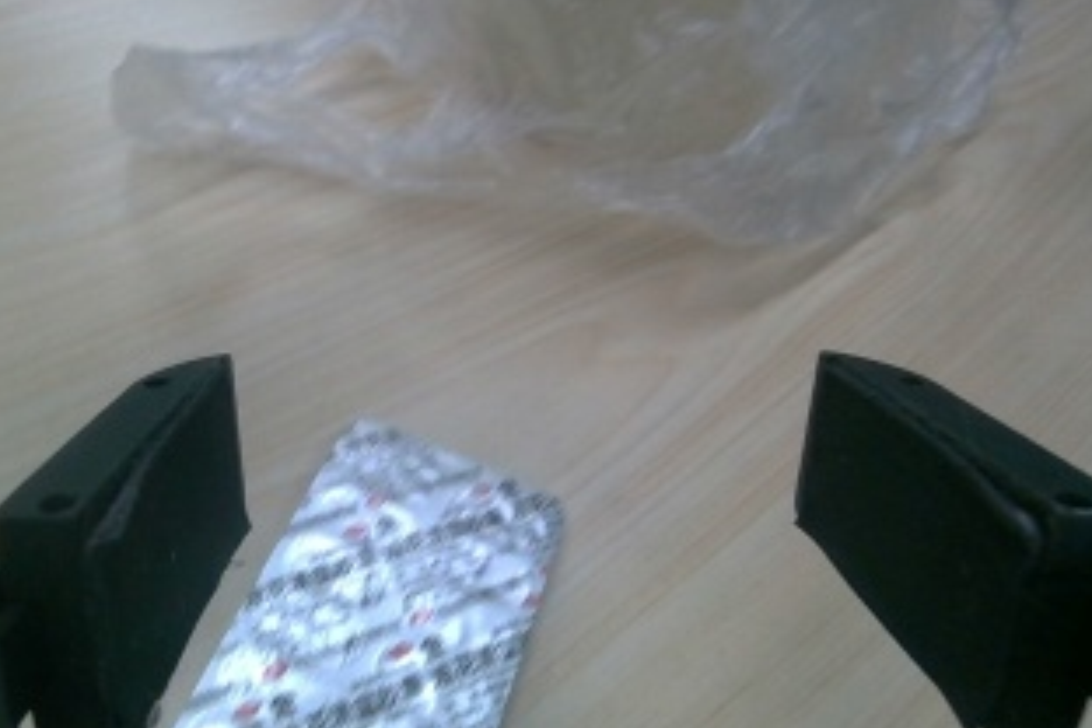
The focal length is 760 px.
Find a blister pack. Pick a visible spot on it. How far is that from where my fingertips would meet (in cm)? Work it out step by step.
Where the fingertips would meet: pixel (513, 400), depth ≈ 11.4 cm
Blister pack: pixel (383, 628), depth ≈ 15.6 cm
Ahead = object depth - fingertip depth = 15.6 - 11.4 = 4.2 cm
Right of the fingertips ≈ -2.3 cm
Down from the fingertips ≈ 5.0 cm
Total distance = √(ahead² + right² + down²) = √(4.2² + (-2.3)² + 5.0²) = 6.9 cm
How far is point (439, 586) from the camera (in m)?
0.163
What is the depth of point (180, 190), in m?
0.239
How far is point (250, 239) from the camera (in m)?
0.230
